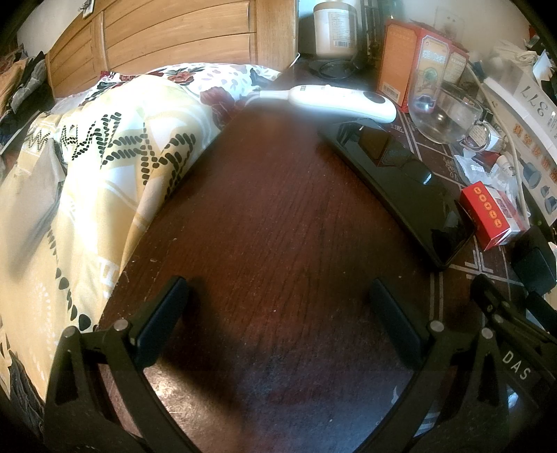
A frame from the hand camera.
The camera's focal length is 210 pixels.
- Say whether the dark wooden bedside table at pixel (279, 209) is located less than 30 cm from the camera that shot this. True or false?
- True.
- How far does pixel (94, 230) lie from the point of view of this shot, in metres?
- 0.122 m.
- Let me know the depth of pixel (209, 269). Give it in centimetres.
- 11.8 cm.
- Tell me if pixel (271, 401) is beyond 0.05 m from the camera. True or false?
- True.
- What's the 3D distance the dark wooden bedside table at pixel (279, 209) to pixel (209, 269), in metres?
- 0.059 m.
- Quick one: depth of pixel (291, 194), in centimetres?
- 15.0 cm.
